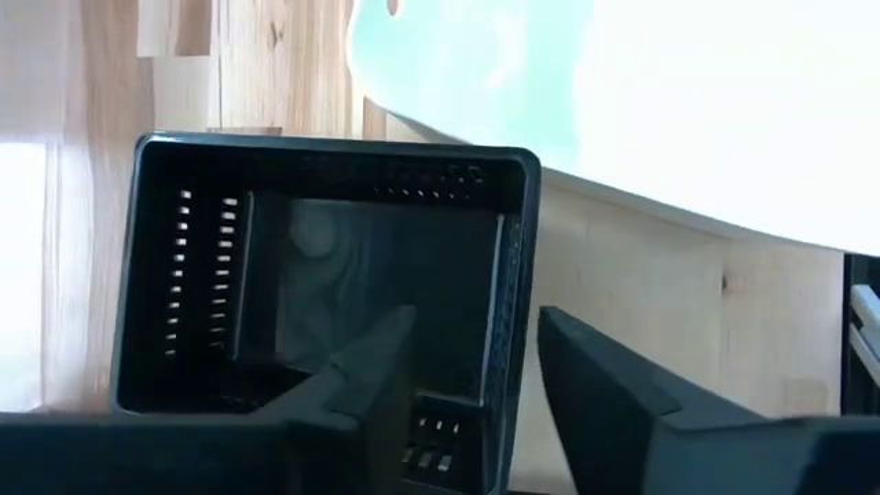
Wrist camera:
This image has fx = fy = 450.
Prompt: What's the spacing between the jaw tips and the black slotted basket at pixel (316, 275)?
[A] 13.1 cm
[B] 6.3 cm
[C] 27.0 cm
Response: A

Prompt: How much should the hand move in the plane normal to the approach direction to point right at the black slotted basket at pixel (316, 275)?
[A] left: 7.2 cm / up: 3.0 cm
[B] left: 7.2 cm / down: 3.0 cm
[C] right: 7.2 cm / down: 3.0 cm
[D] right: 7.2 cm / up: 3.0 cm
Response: B

